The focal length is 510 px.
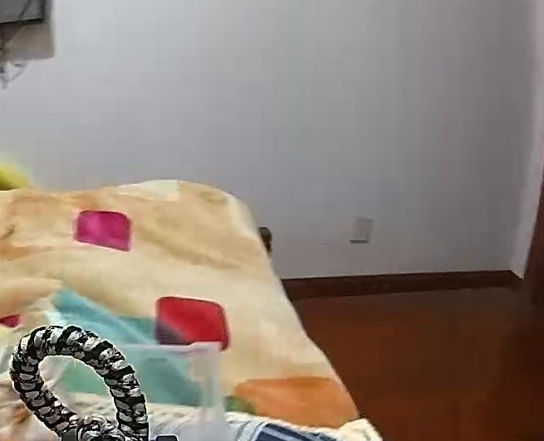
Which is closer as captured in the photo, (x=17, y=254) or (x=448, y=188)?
(x=17, y=254)

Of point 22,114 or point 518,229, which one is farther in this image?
point 518,229

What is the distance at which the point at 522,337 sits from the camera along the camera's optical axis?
71.29 inches

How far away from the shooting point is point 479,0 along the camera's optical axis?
5.749ft

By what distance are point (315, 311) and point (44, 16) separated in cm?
127.4

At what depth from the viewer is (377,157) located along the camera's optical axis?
1.799 m

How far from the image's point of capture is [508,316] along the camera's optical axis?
1.955 meters

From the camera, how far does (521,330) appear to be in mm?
1860

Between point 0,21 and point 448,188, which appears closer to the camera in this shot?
point 0,21

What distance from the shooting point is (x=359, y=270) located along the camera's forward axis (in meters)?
1.920

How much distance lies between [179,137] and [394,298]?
1016 millimetres

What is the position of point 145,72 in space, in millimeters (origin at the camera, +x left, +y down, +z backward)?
(346, -448, -1459)

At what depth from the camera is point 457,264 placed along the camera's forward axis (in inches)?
81.63

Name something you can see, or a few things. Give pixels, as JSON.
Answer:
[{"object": "clear plastic box", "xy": [201, 384]}]

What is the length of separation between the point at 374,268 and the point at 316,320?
362 mm

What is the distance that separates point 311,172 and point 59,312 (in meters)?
1.322

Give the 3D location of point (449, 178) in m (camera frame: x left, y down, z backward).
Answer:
(-0.701, -0.186, -1.927)

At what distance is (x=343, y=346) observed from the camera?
5.214 feet
